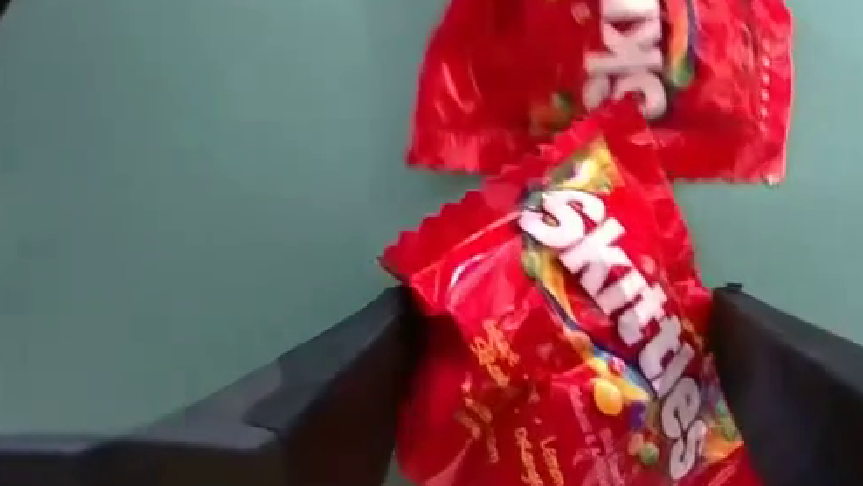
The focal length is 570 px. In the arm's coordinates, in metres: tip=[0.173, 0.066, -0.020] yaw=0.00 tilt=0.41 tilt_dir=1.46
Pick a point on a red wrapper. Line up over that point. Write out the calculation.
Red wrapper: pixel (566, 429)
Where the gripper would land: (563, 314)
Offset right in the image ≈ -0.002 m
Offset up in the image ≈ -0.015 m
Image right, in the arm's axes = (cos(yaw), sin(yaw)) = (cos(0.00), sin(0.00)) = (1.000, 0.000)
Image up, in the arm's axes = (-sin(yaw), cos(yaw)) = (0.000, 1.000)
Move = offset right × image right + offset up × image up = -0.002 × (1.000, 0.000) + (-0.015) × (0.000, 1.000) = (-0.002, -0.015) m
Goal = tip + move = (0.173, 0.066) + (-0.002, -0.015) = (0.171, 0.051) m
Length of the move = √((-0.002)² + (-0.015)²) = 0.015 m
Lined up before the move (within 0.02 m)? 0.015 < 0.02, so yes
